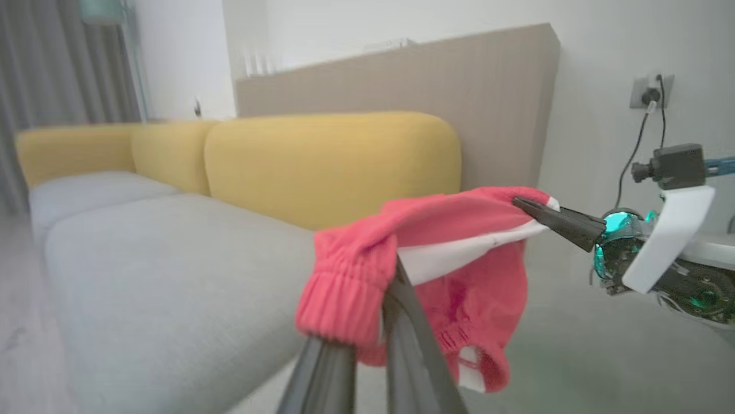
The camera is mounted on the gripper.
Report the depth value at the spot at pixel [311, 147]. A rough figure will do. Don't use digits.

Thirty-two inches

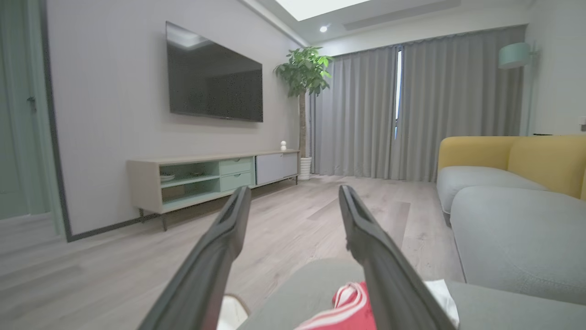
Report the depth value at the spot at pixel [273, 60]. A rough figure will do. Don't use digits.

One hundred twenty-one inches

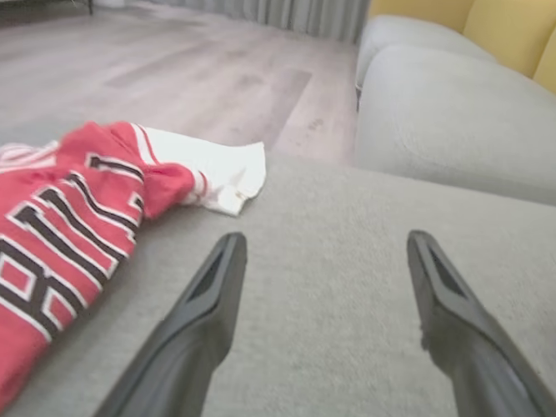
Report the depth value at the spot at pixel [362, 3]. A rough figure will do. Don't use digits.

One hundred thirty inches

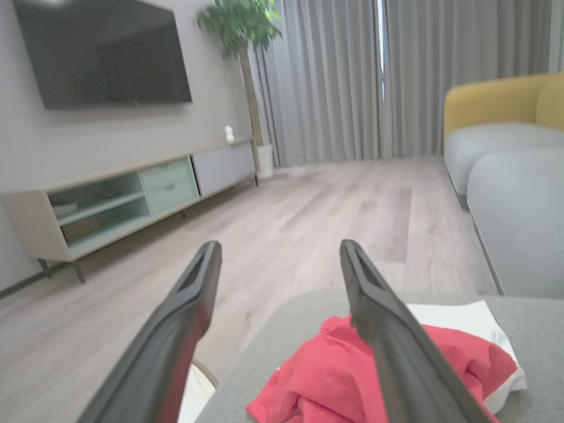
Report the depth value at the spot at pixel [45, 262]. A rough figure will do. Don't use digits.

Sixty-four inches

